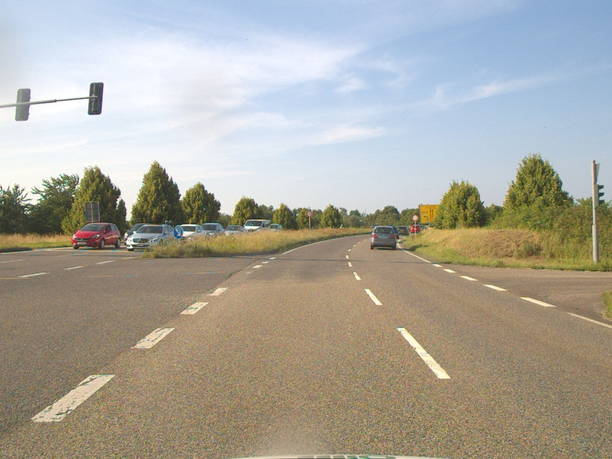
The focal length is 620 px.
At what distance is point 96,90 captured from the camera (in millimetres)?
27976

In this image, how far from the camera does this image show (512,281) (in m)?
18.4

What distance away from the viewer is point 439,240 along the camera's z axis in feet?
140

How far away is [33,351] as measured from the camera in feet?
24.2

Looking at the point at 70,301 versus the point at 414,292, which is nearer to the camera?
the point at 70,301

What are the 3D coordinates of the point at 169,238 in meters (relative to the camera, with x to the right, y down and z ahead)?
(-6.31, 0.40, 28.59)

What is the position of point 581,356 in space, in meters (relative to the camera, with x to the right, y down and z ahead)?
(3.36, 1.48, 7.51)

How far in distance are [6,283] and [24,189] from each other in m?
67.5

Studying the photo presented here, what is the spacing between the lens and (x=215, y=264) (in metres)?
23.7

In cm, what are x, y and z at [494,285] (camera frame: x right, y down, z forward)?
(518, 148, 1689)

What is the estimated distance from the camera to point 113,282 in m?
16.3

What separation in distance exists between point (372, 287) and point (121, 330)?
806 centimetres

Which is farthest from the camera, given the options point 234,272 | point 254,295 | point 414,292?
point 234,272

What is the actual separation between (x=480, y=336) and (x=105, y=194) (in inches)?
2467

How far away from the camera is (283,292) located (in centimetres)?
1442

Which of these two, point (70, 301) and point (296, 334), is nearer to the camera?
point (296, 334)

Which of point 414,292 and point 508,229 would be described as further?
point 508,229

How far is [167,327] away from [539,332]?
5563 mm

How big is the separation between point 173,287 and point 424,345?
842 centimetres

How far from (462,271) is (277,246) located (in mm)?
17712

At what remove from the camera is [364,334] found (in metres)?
8.88

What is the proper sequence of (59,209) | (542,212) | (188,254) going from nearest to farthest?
(188,254)
(542,212)
(59,209)

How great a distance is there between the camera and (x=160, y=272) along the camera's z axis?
63.9 ft
